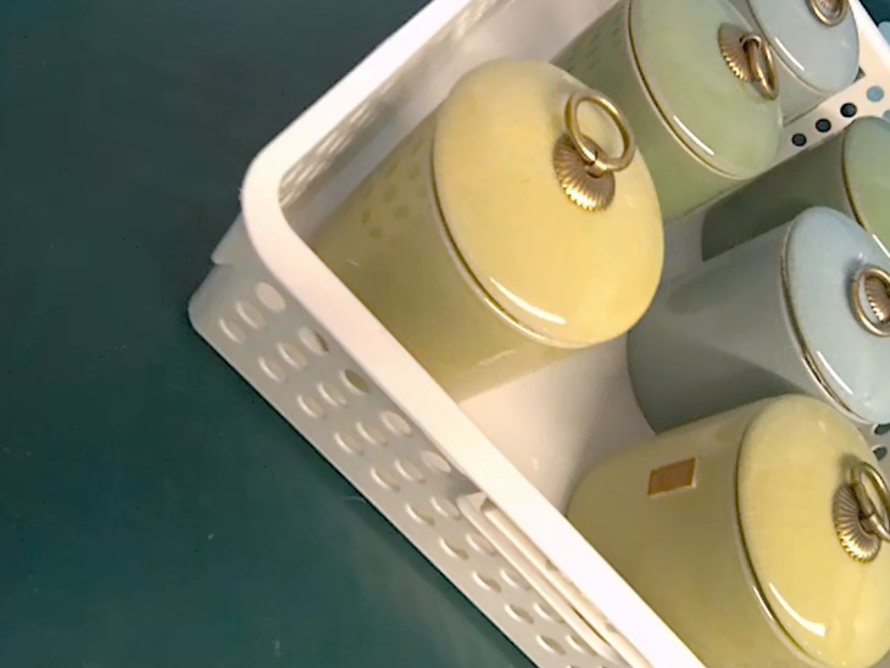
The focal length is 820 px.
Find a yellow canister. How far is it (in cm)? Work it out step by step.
Position in the image: (495, 240)
Opposite edges: (417, 129), (617, 337)
Size in the image = √((617 - 417)² + (337 - 129)²) = 289 px
True size ≈ 7.3 cm
Depth = focal length · true size / size in the image = 820 · 7.3 / 289 = 20.7 cm
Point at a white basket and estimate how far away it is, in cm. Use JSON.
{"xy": [617, 652], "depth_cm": 21.6}
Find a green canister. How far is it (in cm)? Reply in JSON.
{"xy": [674, 53], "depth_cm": 27.7}
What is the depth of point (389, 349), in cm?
18.6
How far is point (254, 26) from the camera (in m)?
0.285
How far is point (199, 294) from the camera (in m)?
0.232
